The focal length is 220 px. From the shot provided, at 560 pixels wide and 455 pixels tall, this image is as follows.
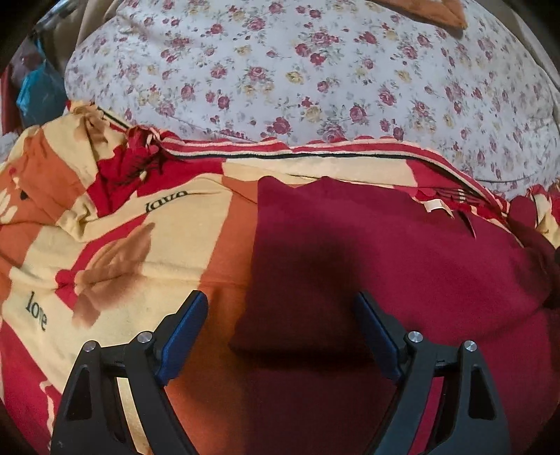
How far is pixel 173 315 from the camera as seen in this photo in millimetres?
87

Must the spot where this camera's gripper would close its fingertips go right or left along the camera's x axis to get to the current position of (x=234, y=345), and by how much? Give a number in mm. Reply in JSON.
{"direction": "left", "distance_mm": 24}

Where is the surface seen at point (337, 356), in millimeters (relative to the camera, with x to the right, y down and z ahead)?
(29, 62, 95)

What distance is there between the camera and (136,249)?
15.4cm

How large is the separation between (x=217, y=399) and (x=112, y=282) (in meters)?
0.123

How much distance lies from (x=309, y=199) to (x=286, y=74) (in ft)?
0.710

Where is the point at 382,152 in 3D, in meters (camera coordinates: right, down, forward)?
(0.146, -0.118, 0.268)

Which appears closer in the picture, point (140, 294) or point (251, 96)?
point (140, 294)

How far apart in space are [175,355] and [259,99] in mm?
307

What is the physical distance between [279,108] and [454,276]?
28.5 cm

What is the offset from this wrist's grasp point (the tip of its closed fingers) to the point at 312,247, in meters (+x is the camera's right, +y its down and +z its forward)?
(0.021, -0.027, 0.005)

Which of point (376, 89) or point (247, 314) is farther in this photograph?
point (376, 89)

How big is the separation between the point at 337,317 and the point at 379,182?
217 millimetres

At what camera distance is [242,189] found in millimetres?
230

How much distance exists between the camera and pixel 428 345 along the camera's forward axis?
6.1cm

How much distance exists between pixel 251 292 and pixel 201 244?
0.244ft

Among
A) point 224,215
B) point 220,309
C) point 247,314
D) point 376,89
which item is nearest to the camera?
point 247,314

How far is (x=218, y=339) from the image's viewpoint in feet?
0.377

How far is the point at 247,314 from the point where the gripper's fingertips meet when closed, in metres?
0.028

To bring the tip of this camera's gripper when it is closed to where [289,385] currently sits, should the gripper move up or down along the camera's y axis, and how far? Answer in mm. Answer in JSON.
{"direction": "down", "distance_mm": 41}

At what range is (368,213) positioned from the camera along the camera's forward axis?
170mm

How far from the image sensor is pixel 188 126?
11.00 inches

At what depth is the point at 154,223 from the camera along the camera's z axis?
0.179 meters

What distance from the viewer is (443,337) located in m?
0.096

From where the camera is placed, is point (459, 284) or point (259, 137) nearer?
point (459, 284)

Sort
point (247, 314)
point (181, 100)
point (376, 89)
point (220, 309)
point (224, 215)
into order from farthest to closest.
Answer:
point (181, 100)
point (376, 89)
point (224, 215)
point (220, 309)
point (247, 314)

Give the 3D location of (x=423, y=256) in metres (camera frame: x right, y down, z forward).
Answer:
(0.107, 0.016, 0.135)
